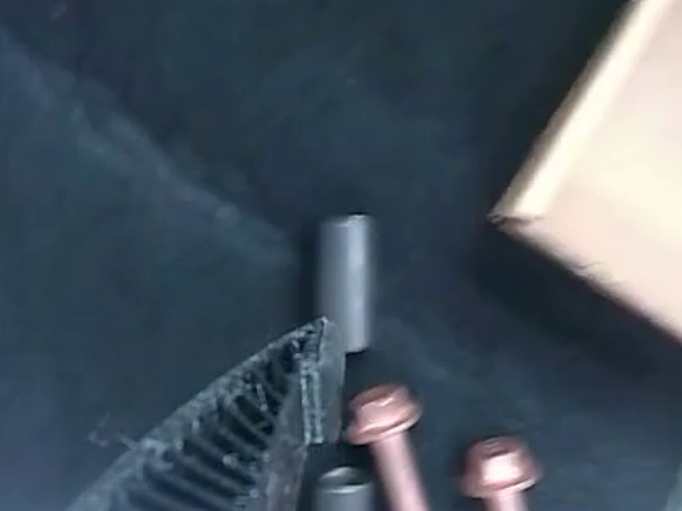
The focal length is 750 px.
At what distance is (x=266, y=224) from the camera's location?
20.2cm

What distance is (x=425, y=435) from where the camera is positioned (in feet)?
0.683

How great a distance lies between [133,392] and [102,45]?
0.307 feet

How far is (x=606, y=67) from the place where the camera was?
0.162 m

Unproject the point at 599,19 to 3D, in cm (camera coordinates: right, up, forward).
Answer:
(6.7, 6.2, 19.3)

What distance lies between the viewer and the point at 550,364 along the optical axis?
8.12 inches

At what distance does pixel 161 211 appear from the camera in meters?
0.204

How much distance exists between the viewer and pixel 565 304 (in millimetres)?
203

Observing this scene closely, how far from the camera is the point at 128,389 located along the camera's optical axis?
0.209 metres

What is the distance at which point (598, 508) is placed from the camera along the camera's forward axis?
0.209m

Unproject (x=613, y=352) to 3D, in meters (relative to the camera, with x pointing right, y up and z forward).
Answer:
(0.074, -0.026, 0.204)

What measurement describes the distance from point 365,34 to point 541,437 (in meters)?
0.119

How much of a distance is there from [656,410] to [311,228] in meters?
0.106

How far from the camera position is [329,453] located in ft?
0.682

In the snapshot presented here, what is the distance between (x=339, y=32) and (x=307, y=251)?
0.192 feet

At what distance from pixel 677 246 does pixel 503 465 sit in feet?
0.238

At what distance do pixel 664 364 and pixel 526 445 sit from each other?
0.043 meters

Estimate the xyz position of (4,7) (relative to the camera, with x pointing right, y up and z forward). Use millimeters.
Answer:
(-90, 66, 203)
